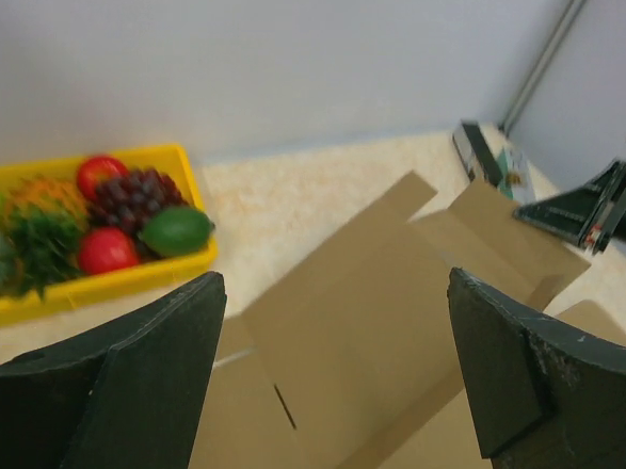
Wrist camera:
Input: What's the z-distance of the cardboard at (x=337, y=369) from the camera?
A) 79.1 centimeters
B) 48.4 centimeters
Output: B
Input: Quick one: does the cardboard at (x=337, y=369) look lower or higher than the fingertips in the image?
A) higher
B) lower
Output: B
